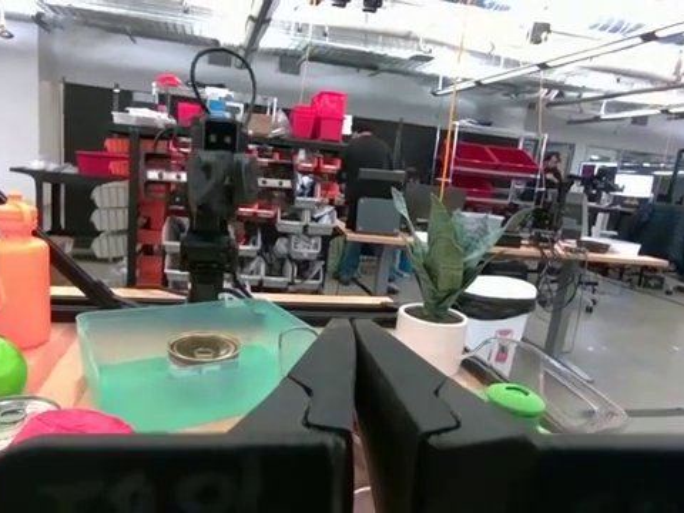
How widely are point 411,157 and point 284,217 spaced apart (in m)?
3.331

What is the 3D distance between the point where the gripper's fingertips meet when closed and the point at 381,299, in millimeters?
793

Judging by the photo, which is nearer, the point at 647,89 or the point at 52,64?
the point at 52,64

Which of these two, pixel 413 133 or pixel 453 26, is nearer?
pixel 453 26

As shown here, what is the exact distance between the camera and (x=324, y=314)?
0.781 metres

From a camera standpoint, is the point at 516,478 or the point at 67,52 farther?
the point at 67,52

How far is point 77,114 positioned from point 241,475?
4.811 meters

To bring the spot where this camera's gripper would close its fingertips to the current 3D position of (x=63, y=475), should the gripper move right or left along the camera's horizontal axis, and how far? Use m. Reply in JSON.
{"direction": "left", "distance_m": 0.023}

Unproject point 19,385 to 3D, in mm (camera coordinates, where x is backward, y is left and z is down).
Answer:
(-400, 299, 119)

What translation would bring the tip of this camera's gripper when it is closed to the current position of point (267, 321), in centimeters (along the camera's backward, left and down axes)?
(-51.1, 10.4, 6.9)

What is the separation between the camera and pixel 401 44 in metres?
4.761

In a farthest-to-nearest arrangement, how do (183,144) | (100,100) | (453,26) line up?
1. (453,26)
2. (100,100)
3. (183,144)

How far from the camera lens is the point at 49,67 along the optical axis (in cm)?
433.6

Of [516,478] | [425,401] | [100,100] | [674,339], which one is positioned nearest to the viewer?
[516,478]

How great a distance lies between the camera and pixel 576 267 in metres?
2.745

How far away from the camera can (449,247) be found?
58.1 centimetres

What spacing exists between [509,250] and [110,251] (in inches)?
85.94

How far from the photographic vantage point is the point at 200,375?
0.485m

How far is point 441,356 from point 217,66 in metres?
4.769

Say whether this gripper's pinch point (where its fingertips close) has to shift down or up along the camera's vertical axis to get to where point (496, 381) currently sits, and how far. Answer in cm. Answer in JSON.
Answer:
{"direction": "down", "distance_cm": 14.1}

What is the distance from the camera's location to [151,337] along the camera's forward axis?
568 mm

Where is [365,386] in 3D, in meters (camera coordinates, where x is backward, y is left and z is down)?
(-0.086, -0.004, 0.024)

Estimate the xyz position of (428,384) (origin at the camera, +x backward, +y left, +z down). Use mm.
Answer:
(-72, -13, 20)

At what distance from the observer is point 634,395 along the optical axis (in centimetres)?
259.0

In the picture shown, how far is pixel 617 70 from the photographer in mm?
4887

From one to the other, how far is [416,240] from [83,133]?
4333 mm

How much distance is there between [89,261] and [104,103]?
5.464ft
